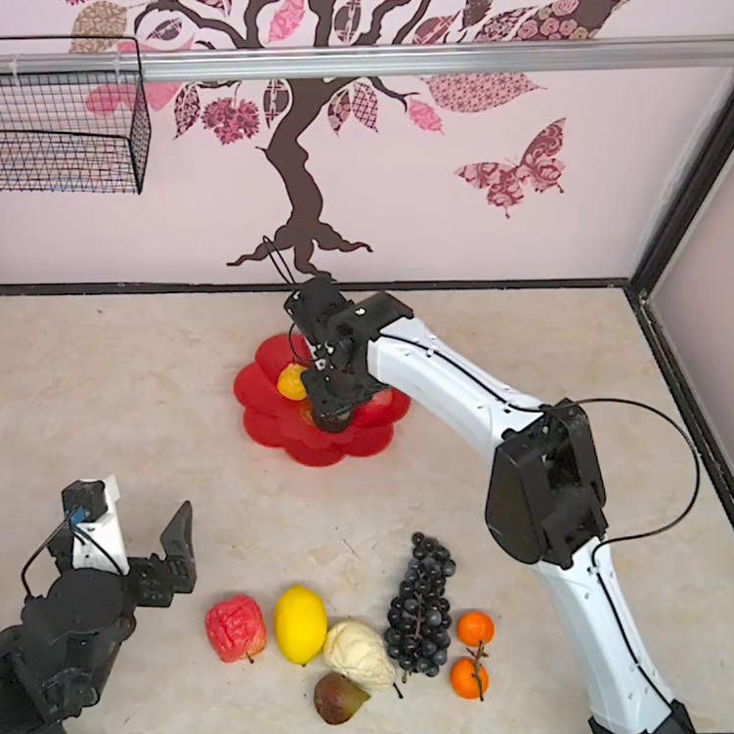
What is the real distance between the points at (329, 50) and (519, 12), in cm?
25.0
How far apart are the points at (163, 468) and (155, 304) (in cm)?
32.8
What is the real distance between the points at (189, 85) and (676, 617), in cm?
94.4
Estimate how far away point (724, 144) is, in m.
1.033
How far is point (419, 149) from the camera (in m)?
1.087
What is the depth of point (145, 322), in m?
1.202
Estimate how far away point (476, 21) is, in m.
0.935
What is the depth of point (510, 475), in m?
0.581
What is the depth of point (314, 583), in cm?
90.9
